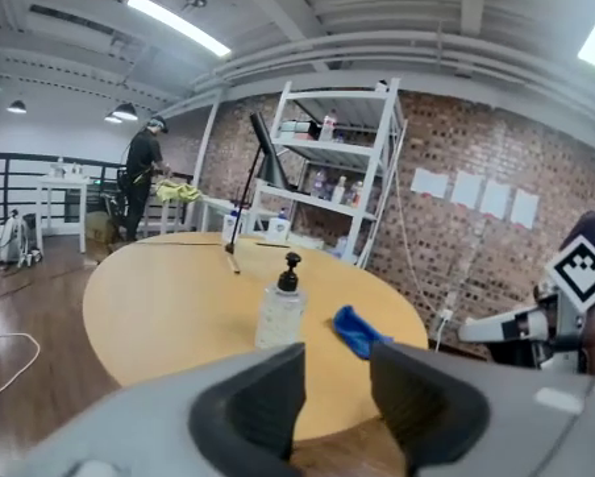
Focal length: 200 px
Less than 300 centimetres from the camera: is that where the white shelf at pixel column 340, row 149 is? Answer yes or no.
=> yes
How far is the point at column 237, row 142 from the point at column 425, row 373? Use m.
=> 3.175 metres
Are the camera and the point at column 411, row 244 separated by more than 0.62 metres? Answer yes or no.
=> yes
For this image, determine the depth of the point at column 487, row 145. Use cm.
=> 111.5 centimetres
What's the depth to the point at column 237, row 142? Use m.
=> 2.736 metres
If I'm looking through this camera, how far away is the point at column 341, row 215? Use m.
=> 1.870 metres
